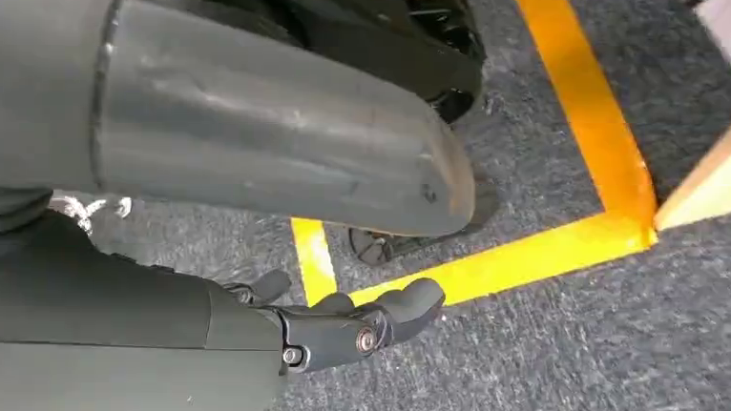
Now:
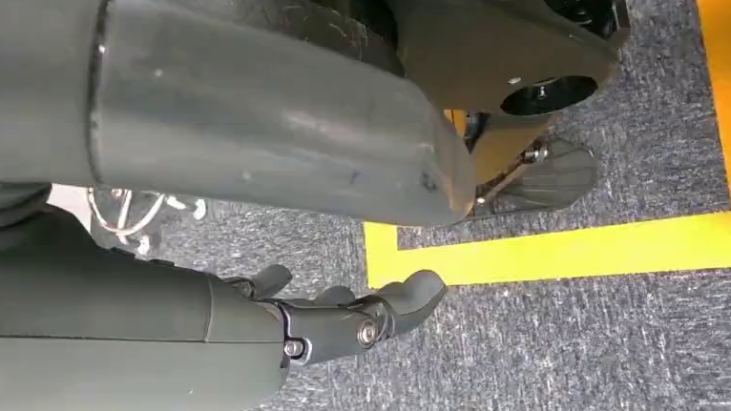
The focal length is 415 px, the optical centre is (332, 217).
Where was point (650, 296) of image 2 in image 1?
[563, 295]
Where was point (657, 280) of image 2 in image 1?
[566, 280]
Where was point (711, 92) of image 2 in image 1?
[567, 121]
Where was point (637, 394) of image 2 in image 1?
[573, 388]
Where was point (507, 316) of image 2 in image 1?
[449, 339]
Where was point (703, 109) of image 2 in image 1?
[565, 134]
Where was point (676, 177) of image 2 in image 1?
[559, 191]
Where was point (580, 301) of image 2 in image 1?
[509, 312]
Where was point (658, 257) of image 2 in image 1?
[562, 259]
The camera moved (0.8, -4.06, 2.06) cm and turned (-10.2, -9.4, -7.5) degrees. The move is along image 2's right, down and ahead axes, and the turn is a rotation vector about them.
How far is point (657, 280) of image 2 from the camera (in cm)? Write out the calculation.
In image 1: (566, 280)
Lens distortion: small
Without the rotation = (566, 280) rotated by (10.2, 9.4, 7.5) degrees = (653, 246)
Disparity in y = 246 - 280 = -34 px
Pixels from centre = 246 - 217 = 29 px
Depth = (focal length * move down - pixels from centre * move ahead) / disparity = (415 * (-4.06) - 29 * 2.06) / (-34) = (-1684.9 - 59.74) / (-34) = -1744.64 / (-34) = 51.3 cm
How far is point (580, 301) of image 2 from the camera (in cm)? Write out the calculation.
In image 1: (509, 312)
Lens distortion: small
Without the rotation = (509, 312) rotated by (10.2, 9.4, 7.5) degrees = (579, 269)
Disparity in y = 269 - 301 = -32 px
Pixels from centre = 269 - 217 = 52 px
Depth = (focal length * move down - pixels from centre * move ahead) / disparity = (415 * (-4.06) - 52 * 2.06) / (-32) = (-1684.9 - 107.12) / (-32) = -1792.02 / (-32) = 56.0 cm
